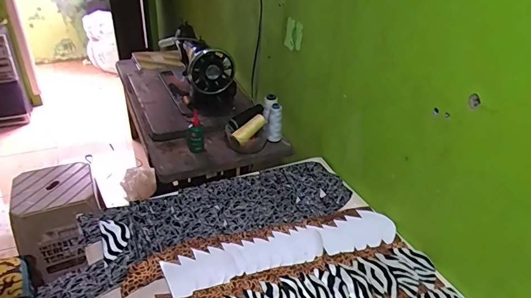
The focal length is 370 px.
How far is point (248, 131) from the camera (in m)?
1.04
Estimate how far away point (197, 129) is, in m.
1.00
